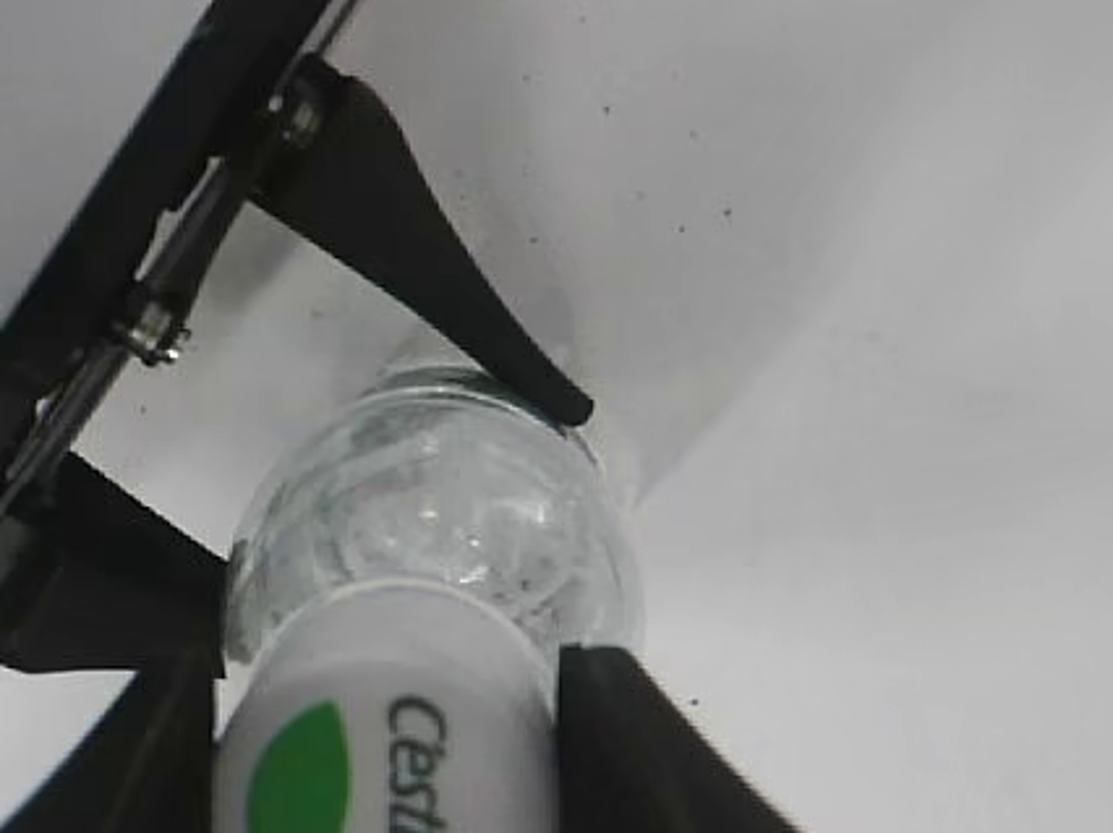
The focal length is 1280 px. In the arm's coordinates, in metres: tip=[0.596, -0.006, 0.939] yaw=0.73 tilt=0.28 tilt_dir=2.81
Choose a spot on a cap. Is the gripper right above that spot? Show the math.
Cap: pixel (385, 813)
Going straight down, the gripper lands at: (390, 746)
Gap right in the picture: about 0.001 m
Gap up in the picture: about -0.001 m
Picture right, in the arm's axes = (cos(yaw), sin(yaw)) = (cos(0.73), sin(0.73)) = (0.745, 0.667)
Picture up, in the arm's axes = (-sin(yaw), cos(yaw)) = (-0.667, 0.745)
Move = gap right * picture right + gap up * picture up = 0.001 * (0.745, 0.667) + (-0.001) * (-0.667, 0.745) = (0.001, 0.000) m
Goal = tip + move = (0.596, -0.006) + (0.001, 0.000) = (0.597, -0.006) m
Length of the move = sqrt(0.001^2 + 0.000^2) = 0.001 m
Lined up (within 0.02 m)? 0.001 < 0.02, so yes
